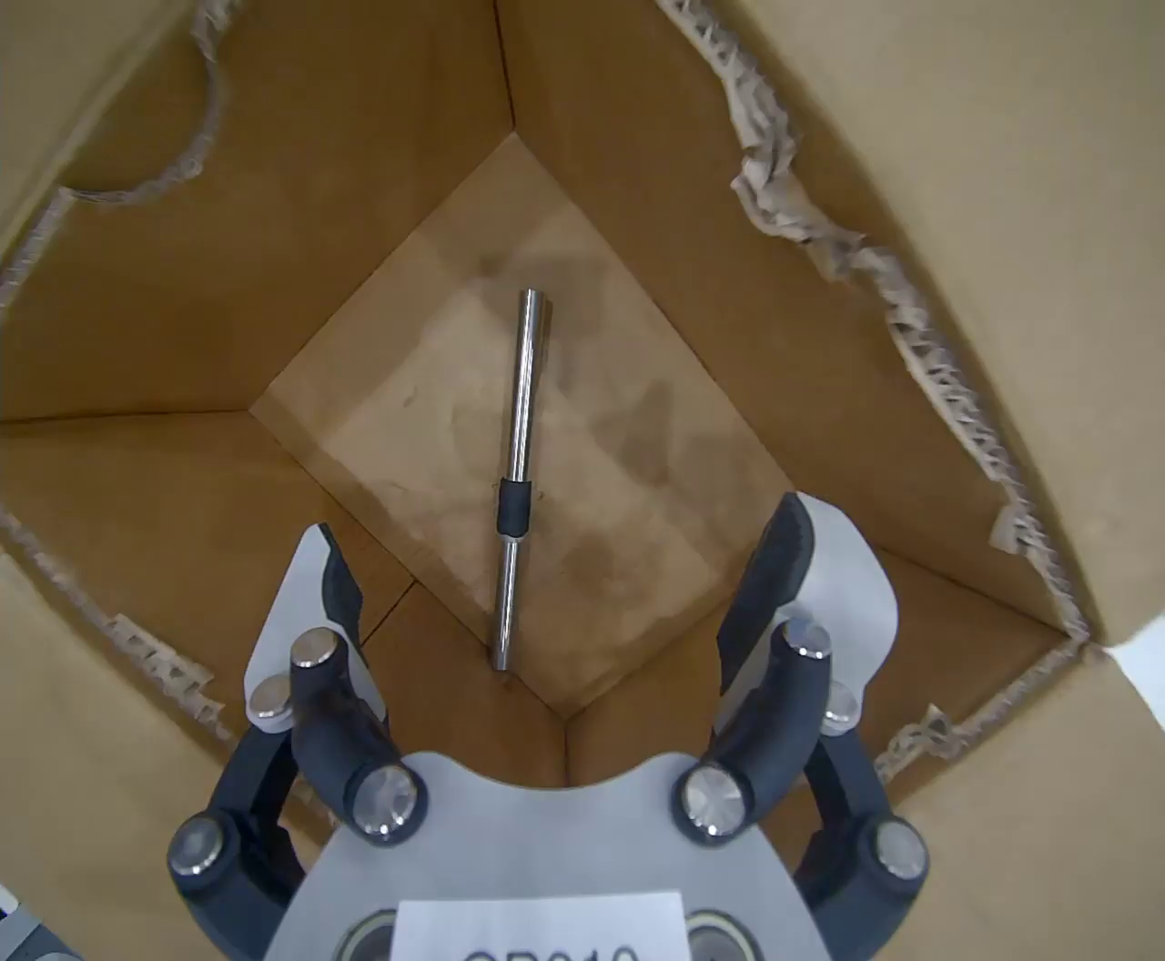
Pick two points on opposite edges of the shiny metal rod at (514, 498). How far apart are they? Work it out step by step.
Real span ≈ 22.6 cm
Edge pixels: (501, 671), (531, 289)
Apparent span = √((531 - 501)² + (671 - 289)²) = 383 px
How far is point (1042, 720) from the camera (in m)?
0.124
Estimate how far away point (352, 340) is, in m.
0.250
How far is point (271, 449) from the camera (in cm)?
25.2
